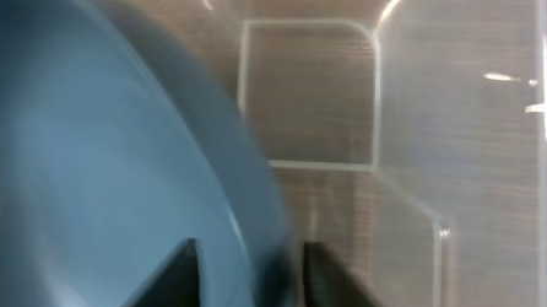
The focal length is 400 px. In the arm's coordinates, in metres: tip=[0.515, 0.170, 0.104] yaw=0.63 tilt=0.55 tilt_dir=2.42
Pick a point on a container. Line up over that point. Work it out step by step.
Container: pixel (375, 9)
Where the gripper would land: (291, 202)
Error right in the picture ~ 0.045 m
Error up in the picture ~ 0.101 m
Picture right, in the arm's axes = (cos(yaw), sin(yaw)) = (cos(0.63), sin(0.63)) = (0.808, 0.589)
Picture up, in the arm's axes = (-sin(yaw), cos(yaw)) = (-0.589, 0.808)
Move = error right * picture right + error up * picture up = 0.045 * (0.808, 0.589) + 0.101 * (-0.589, 0.808) = (-0.023, 0.108) m
Target = tip + move = (0.515, 0.170) + (-0.023, 0.108) = (0.492, 0.278) m
Distance to move = sqrt((-0.023)**2 + 0.108**2) = 0.110 m
Lined up before the move (within 0.02 m)? 0.110 >= 0.02, so no
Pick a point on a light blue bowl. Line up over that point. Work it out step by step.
Light blue bowl: pixel (77, 156)
Where the gripper would land: (291, 202)
Error right in the picture ~ -0.070 m
Error up in the picture ~ 0.024 m
Picture right, in the arm's axes = (cos(yaw), sin(yaw)) = (cos(0.63), sin(0.63)) = (0.808, 0.589)
Picture up, in the arm's axes = (-sin(yaw), cos(yaw)) = (-0.589, 0.808)
Move = error right * picture right + error up * picture up = -0.070 * (0.808, 0.589) + 0.024 * (-0.589, 0.808) = (-0.071, -0.022) m
Target = tip + move = (0.515, 0.170) + (-0.071, -0.022) = (0.444, 0.148) m
Distance to move = sqrt((-0.071)**2 + (-0.022)**2) = 0.074 m
Lined up before the move (within 0.02 m)? 0.074 >= 0.02, so no
